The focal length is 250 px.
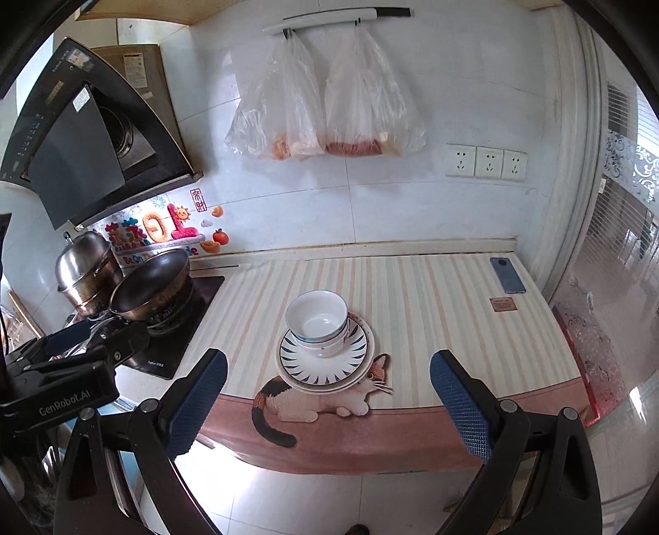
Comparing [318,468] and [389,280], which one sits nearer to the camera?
[318,468]

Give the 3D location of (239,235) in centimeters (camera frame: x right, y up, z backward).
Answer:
(-27.9, 13.5, -78.3)

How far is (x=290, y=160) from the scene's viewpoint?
0.604 m

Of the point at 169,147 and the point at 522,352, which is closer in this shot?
the point at 522,352

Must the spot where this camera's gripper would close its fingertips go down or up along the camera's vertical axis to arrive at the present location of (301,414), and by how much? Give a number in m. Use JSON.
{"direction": "down", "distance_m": 0.219}

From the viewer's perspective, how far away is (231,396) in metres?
0.466

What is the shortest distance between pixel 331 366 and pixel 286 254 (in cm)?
43.3

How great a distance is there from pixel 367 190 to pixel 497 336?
19.33 inches

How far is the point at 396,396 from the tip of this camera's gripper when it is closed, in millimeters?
374

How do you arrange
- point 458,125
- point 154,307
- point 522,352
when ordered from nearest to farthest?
1. point 522,352
2. point 458,125
3. point 154,307

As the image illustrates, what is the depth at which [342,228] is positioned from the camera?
2.398 feet

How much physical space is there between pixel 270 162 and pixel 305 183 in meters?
0.110

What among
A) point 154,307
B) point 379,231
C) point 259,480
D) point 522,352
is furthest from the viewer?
point 259,480

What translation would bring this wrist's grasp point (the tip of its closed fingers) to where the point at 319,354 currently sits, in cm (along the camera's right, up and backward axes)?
(-1.4, -10.8, -33.6)

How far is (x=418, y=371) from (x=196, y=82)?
87.0cm

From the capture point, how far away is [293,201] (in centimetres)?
68.5

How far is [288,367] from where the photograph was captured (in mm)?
473

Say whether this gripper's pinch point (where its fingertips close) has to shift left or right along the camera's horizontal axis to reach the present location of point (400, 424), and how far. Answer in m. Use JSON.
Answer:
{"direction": "right", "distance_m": 0.130}

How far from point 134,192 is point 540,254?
49.17 inches

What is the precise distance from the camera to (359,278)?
2.292 ft

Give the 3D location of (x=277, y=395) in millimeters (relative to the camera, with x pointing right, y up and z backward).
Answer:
(-97, -235, -461)

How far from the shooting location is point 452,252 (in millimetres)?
715

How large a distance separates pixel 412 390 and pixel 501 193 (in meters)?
0.581

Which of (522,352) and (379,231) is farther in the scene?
(379,231)

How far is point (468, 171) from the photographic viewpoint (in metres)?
0.551

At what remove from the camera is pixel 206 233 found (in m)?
0.787

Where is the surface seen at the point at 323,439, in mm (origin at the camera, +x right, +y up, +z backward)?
(-6, -284, -381)
